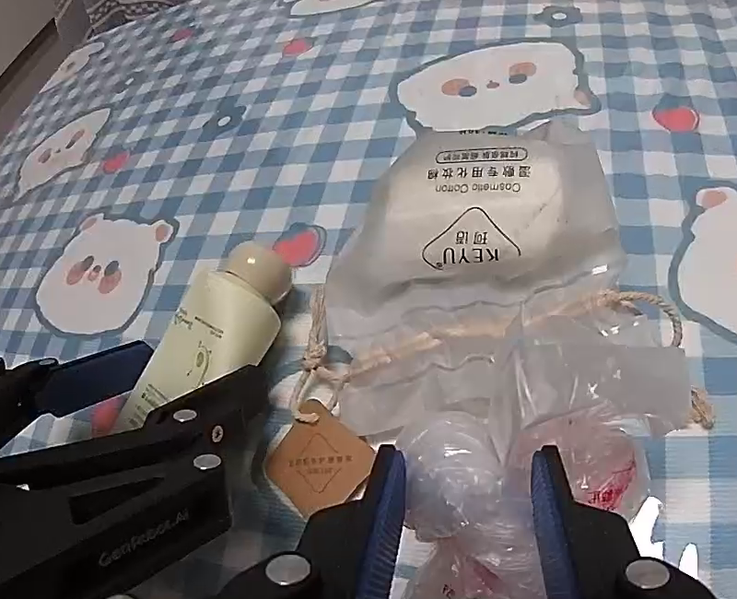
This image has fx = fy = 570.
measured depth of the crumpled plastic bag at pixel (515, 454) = 11.6 cm
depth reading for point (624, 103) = 24.7 cm
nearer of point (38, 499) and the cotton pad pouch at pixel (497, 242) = point (38, 499)
